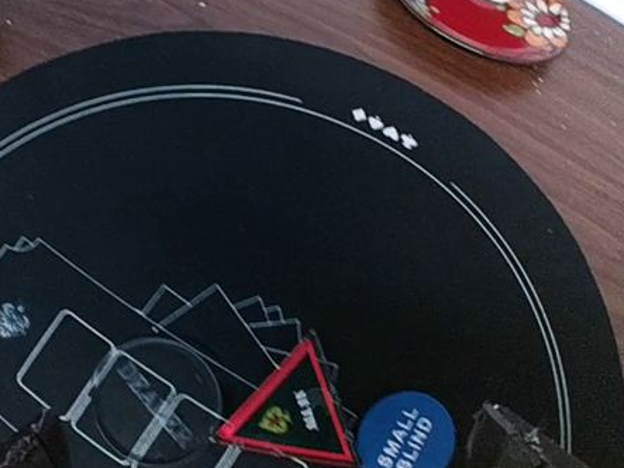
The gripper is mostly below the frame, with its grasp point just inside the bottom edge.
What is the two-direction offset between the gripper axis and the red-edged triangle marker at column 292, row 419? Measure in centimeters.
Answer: 1.0 centimeters right, then 8.7 centimeters down
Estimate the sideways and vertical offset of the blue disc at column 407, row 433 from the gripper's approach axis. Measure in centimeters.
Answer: 6.4 centimeters right, then 9.6 centimeters down
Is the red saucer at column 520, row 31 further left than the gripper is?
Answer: no
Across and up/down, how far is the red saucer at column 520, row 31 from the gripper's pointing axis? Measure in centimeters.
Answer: 18.9 centimeters right, then 7.2 centimeters up
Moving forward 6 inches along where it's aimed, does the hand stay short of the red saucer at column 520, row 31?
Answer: yes
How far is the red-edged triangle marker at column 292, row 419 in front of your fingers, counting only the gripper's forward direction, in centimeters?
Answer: around 7.9 centimeters
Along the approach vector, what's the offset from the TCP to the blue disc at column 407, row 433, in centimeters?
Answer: around 7.3 centimeters
